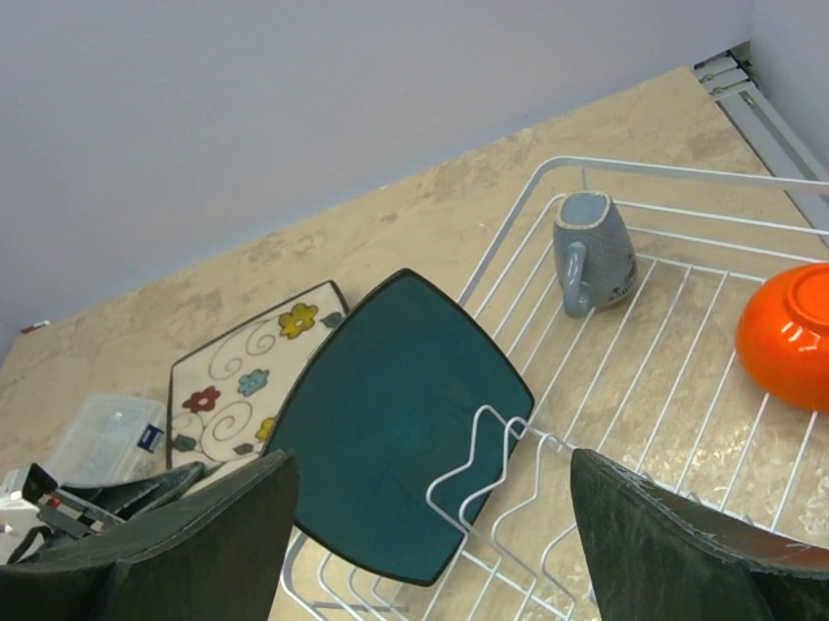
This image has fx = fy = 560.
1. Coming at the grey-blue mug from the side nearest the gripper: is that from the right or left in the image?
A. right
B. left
B
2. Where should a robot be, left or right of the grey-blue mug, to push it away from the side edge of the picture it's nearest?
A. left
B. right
B
